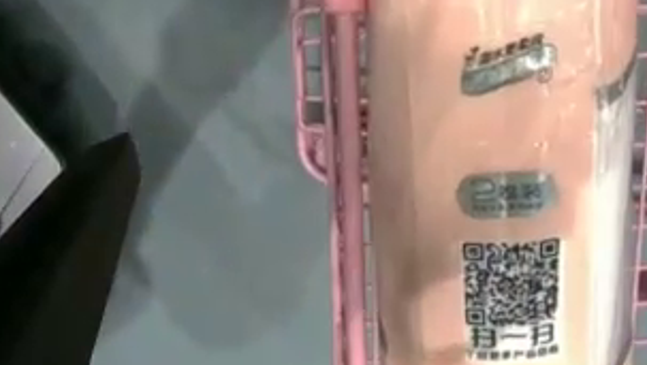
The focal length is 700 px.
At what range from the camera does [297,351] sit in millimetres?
1007

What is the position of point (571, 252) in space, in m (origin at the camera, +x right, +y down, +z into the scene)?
(0.076, 0.022, 0.212)

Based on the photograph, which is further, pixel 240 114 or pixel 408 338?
pixel 240 114

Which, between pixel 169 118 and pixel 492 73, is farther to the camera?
pixel 169 118

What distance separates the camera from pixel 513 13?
199 millimetres

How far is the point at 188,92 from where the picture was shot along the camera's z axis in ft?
2.86

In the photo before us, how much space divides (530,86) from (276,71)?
26.99 inches

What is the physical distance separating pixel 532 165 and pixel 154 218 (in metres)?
0.78

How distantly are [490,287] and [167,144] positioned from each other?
28.73 inches

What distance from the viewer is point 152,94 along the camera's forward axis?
2.857ft

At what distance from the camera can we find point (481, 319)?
213mm

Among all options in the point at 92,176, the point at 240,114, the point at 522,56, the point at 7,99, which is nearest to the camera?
the point at 92,176

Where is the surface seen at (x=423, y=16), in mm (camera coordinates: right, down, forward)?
(29, -49, 206)

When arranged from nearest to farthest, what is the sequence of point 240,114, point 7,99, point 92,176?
point 92,176 < point 7,99 < point 240,114

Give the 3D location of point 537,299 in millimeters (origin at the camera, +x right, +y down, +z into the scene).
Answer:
(65, 36, 212)

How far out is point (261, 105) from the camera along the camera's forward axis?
88.0 cm

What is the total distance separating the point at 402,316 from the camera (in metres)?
0.23

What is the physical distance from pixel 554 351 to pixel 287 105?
69.4 cm

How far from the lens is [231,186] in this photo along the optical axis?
0.92 meters

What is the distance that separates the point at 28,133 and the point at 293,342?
0.49m

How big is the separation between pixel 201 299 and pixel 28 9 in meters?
0.43

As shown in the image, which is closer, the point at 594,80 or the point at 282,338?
the point at 594,80

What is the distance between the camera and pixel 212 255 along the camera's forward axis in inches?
37.44
